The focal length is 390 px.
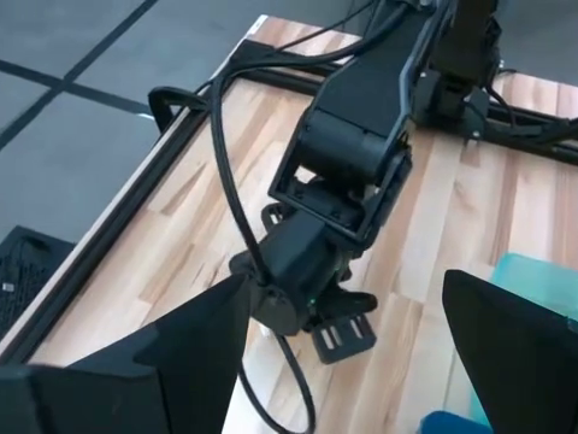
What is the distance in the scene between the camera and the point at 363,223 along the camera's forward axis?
27.0 centimetres

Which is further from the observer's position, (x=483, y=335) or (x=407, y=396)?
(x=407, y=396)

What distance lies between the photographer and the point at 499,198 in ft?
1.79

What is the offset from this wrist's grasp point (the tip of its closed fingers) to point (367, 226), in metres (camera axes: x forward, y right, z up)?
(0.160, 0.039, 0.014)

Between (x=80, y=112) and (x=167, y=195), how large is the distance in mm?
1621

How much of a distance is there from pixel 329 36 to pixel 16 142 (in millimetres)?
1664

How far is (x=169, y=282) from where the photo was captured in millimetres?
495

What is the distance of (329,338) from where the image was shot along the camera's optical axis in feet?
1.15

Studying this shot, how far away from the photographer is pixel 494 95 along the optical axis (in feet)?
1.94

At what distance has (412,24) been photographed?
251 millimetres

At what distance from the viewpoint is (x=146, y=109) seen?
6.212 feet

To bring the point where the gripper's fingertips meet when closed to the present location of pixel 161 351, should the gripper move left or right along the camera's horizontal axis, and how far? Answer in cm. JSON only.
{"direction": "left", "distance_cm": 3.6}

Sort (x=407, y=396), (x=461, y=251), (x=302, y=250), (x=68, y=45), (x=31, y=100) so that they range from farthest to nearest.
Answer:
(x=68, y=45) > (x=31, y=100) > (x=461, y=251) > (x=407, y=396) > (x=302, y=250)

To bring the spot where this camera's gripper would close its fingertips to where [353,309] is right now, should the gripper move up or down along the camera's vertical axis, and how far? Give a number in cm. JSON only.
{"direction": "down", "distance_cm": 6.6}

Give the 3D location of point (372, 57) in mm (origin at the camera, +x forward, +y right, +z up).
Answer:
(257, 56, 106)

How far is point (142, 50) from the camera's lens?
2.15 metres

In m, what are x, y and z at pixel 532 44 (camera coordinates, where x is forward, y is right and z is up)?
(2.063, 1.337, 0.948)

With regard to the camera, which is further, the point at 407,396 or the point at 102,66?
the point at 102,66

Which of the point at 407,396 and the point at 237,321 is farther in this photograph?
the point at 407,396

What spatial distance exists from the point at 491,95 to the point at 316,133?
1.704 ft

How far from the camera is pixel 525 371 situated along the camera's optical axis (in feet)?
0.23

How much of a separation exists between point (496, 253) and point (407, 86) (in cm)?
34.2

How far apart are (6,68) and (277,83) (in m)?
2.09

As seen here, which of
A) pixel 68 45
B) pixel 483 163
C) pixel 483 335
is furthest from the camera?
pixel 68 45

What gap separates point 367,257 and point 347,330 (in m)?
0.16

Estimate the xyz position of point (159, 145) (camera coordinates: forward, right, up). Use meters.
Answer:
(0.606, -0.197, 0.109)

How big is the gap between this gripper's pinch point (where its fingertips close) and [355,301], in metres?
0.27
